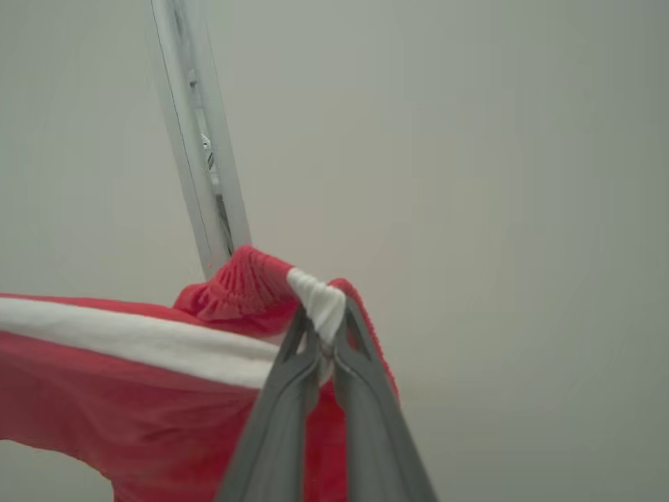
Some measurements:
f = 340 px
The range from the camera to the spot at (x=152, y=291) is 52 cm.
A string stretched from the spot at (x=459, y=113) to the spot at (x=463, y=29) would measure 8 cm.
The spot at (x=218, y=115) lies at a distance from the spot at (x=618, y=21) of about 43 cm.
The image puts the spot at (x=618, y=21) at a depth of 33 cm.
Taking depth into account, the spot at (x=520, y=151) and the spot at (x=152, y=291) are 53 cm apart.
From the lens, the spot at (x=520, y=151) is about 37 cm away.
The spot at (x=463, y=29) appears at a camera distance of 36 cm.
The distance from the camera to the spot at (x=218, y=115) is 45 cm.
